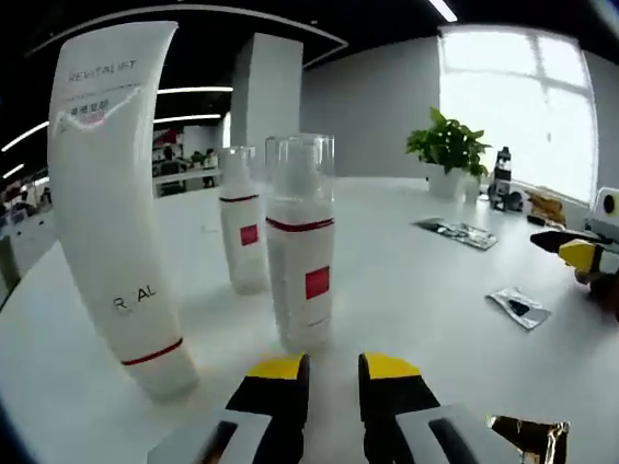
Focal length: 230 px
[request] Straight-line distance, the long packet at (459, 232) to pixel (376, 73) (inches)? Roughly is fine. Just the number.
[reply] 115
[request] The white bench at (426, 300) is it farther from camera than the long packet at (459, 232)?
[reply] nope
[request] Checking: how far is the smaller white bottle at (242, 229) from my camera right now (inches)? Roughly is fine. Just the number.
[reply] 7
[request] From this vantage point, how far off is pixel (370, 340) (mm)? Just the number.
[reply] 137
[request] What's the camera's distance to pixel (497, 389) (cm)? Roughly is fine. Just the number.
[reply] 8
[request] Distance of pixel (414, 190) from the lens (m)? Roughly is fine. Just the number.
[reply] 0.87
